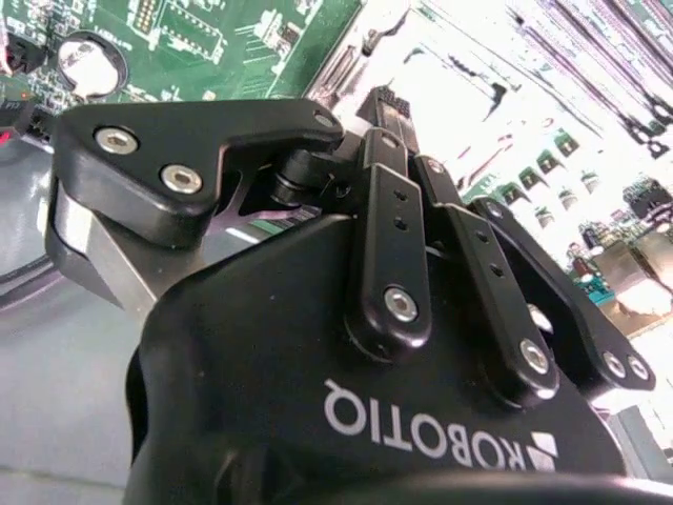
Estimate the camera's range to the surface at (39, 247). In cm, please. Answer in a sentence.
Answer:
The surface at (39, 247) lies at roughly 14.5 cm from the camera.
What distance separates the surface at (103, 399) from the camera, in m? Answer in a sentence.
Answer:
The surface at (103, 399) sits 0.127 m from the camera.
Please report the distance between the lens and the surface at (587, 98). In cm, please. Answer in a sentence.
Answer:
In camera coordinates, the surface at (587, 98) has a depth of 16.2 cm.
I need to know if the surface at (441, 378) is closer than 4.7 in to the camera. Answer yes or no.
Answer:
yes
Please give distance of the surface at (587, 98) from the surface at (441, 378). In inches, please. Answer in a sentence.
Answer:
Going straight from the surface at (587, 98) to the surface at (441, 378) covers 5.9 in.
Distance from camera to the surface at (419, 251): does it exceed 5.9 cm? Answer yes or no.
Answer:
yes
